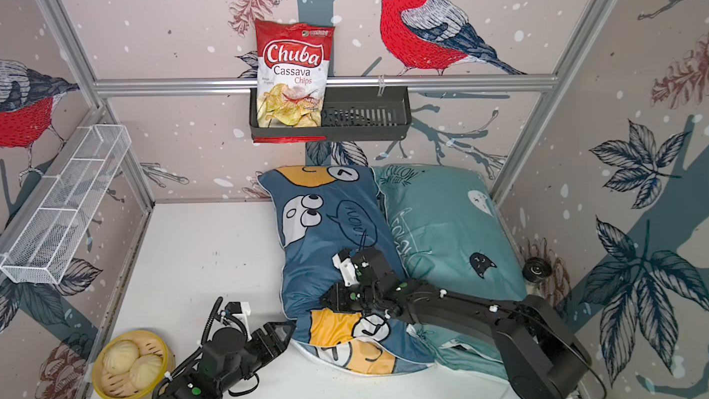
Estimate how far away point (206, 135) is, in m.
1.099
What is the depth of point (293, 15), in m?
0.858
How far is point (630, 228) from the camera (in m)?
0.739
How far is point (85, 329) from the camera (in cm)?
94.8
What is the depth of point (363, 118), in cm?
108.2
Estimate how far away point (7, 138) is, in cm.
71.0
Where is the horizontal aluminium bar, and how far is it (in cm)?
(98, 81), 94.3 cm
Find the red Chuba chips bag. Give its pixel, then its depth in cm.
(294, 58), 84.4 cm
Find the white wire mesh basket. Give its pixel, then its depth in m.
(68, 196), 0.813 m
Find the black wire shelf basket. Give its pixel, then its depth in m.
(350, 114), 1.084 m
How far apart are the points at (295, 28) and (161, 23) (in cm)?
31.6
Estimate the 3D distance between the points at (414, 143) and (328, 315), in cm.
61.2
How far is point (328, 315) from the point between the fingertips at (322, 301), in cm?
4.5
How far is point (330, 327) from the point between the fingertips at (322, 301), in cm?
6.9
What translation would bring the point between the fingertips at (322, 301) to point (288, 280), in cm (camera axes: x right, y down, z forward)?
-8.5, -4.5, 4.0
